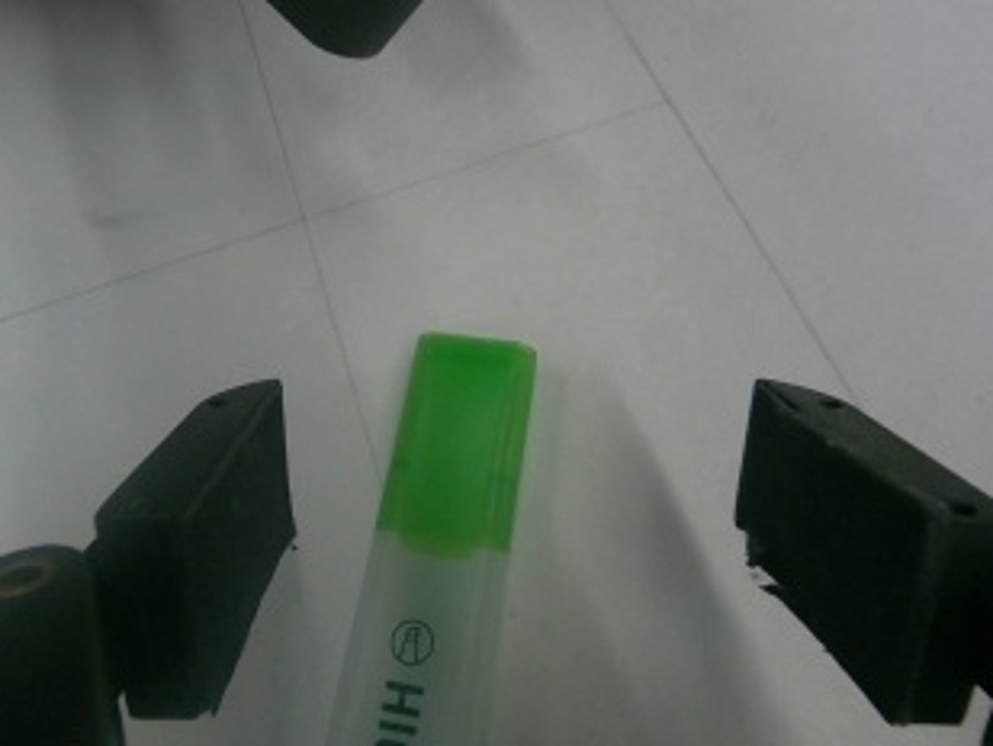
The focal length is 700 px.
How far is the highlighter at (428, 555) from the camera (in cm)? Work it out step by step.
True size: about 2.2 cm
Edge pixels: (375, 548), (505, 567)
Size in the image = sqrt((505 - 375)^2 + (567 - 548)^2) = 131 px
Distance from the camera = focal length * true size / size in the image = 700 * 2.2 / 131 = 11.8 cm
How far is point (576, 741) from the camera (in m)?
0.116
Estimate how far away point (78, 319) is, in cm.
15.9
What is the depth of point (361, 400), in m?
0.145
